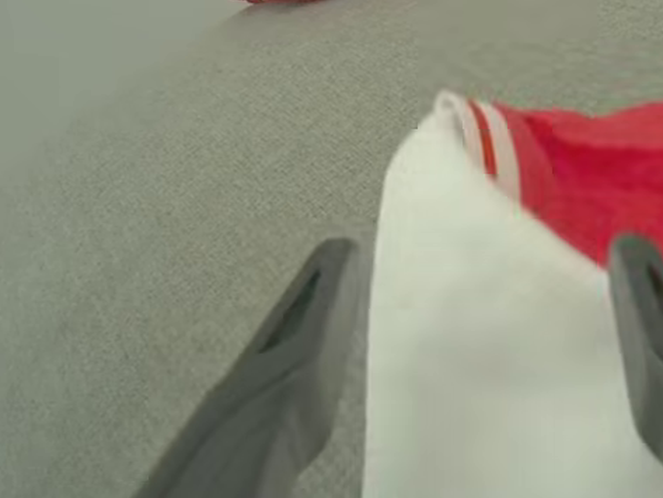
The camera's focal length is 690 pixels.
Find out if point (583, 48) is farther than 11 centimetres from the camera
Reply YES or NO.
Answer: YES
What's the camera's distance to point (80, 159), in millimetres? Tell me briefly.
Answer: Point (80, 159) has a depth from the camera of 425 millimetres.
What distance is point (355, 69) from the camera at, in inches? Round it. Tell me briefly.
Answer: The depth of point (355, 69) is 13 inches.
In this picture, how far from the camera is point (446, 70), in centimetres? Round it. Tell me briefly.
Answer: In this image, the depth of point (446, 70) is roughly 29 centimetres.
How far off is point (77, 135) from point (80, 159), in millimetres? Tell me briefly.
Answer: Straight-line distance, point (80, 159) to point (77, 135): 37 millimetres.
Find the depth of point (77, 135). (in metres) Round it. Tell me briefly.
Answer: Point (77, 135) appears at a camera distance of 0.46 metres.
